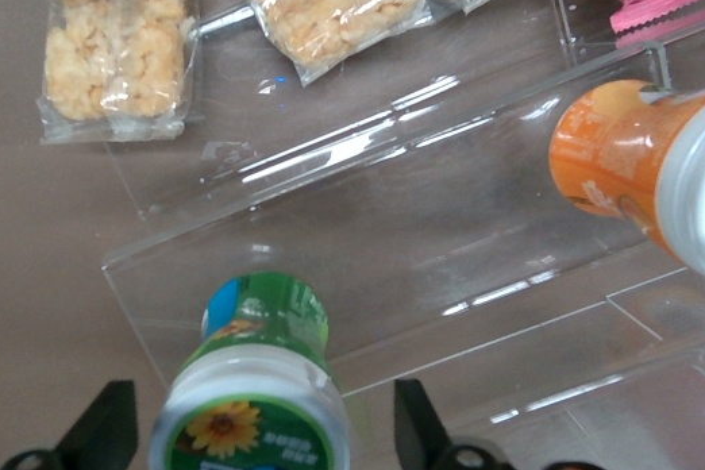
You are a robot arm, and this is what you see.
how much do we translate the arm in the plane at right angles to the fingers to target the green gum at <253, 428>
Measure in millimetres. Leave out the unit. Use signs: + is right and up. [-3, +0]
lateral/vertical alignment correction for the orange gum bottle at <647, 158>
Measure in millimetres. Leave out the unit. Count right and up as positive. [+105, +69]
